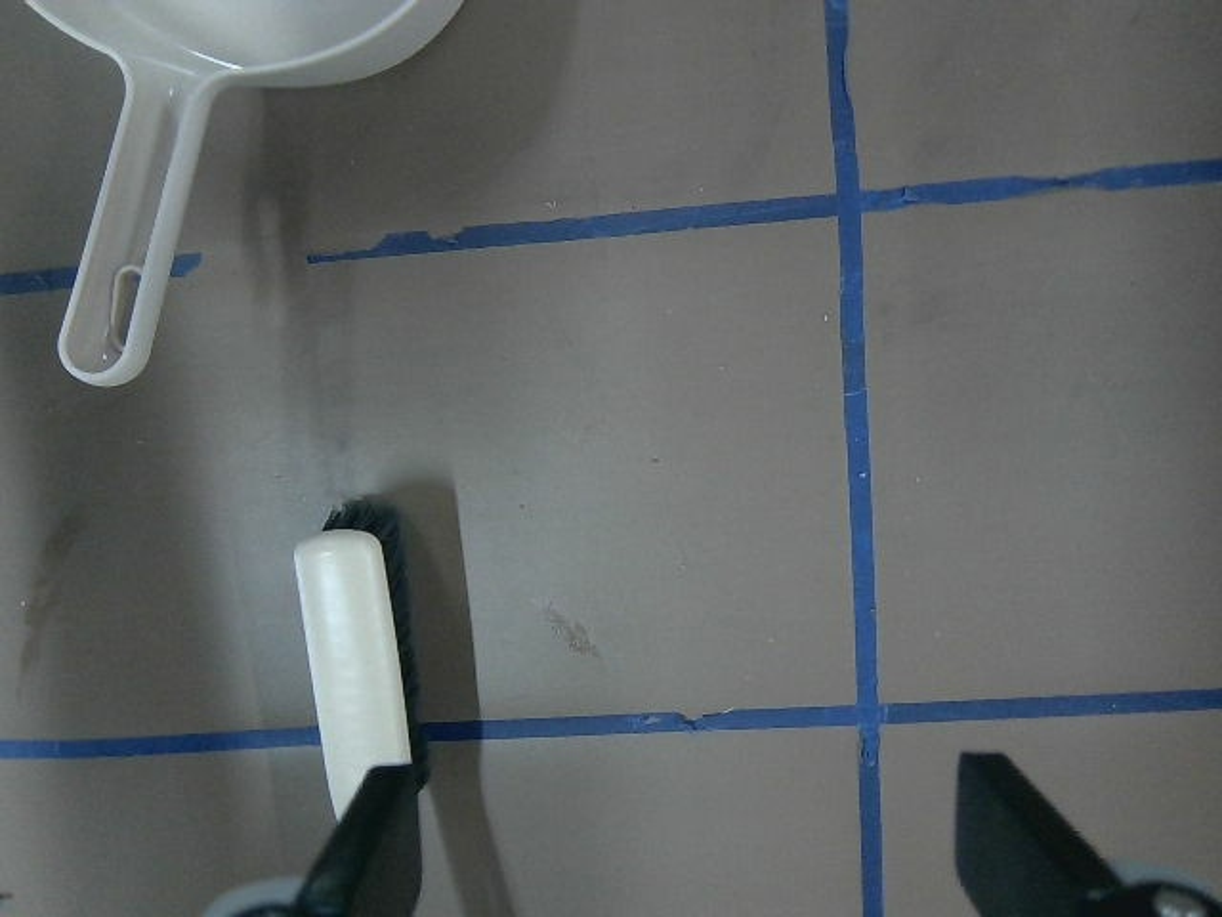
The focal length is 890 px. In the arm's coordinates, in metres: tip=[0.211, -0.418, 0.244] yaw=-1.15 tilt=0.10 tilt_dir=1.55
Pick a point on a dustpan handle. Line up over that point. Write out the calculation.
Dustpan handle: at (111, 316)
Spot straight below the gripper: (690, 540)
Error right in the picture ≈ -0.224 m
Error up in the picture ≈ 0.104 m
Picture right, in the arm's axes = (cos(yaw), sin(yaw)) = (cos(-1.15), sin(-1.15)) = (0.408, -0.913)
Picture up, in the arm's axes = (-sin(yaw), cos(yaw)) = (0.913, 0.408)
Move = error right × picture right + error up × picture up = -0.224 × (0.408, -0.913) + 0.104 × (0.913, 0.408) = (0.004, 0.247) m
Goal = tip + move = (0.211, -0.418) + (0.004, 0.247) = (0.215, -0.171) m
Distance to move = √(0.004² + 0.247²) = 0.247 m
Lined up before moving (within 0.02 m)? 0.247 ≥ 0.02, so no
